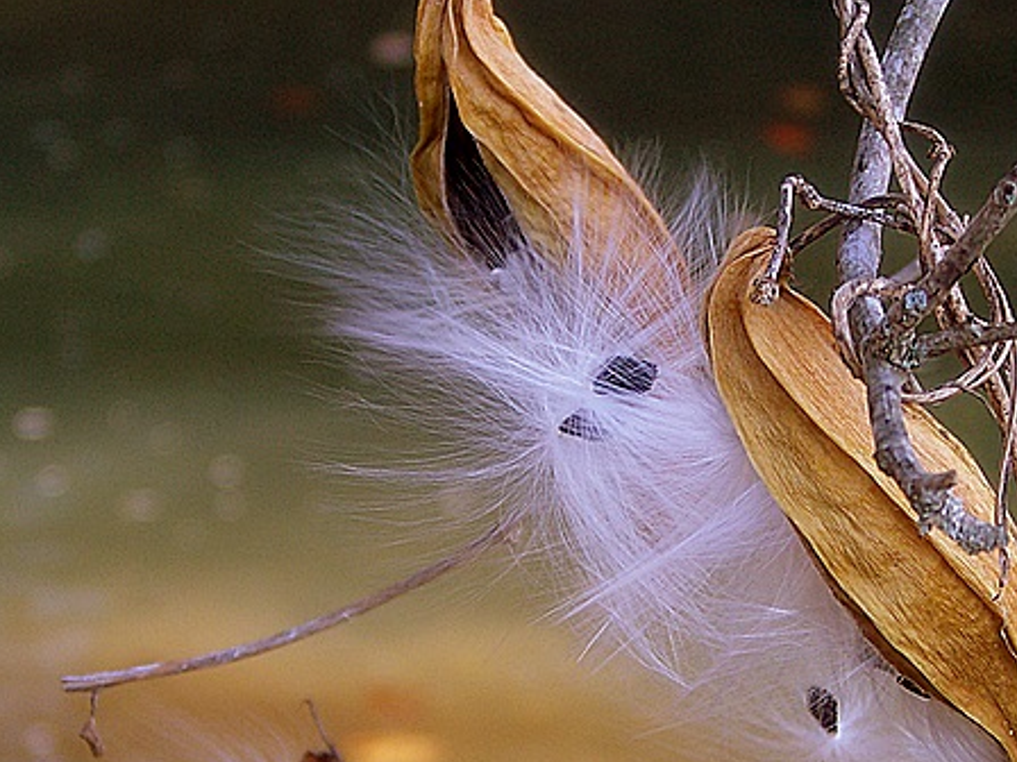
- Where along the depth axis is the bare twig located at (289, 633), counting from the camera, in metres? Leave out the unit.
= 0.474
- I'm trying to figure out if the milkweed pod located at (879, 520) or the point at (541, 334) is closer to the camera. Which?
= milkweed pod located at (879, 520)
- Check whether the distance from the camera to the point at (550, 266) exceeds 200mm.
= yes
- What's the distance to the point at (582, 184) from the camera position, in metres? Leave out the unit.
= 0.463
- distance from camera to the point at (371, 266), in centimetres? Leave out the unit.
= 51.9
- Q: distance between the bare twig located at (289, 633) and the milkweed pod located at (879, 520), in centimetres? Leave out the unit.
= 10.5
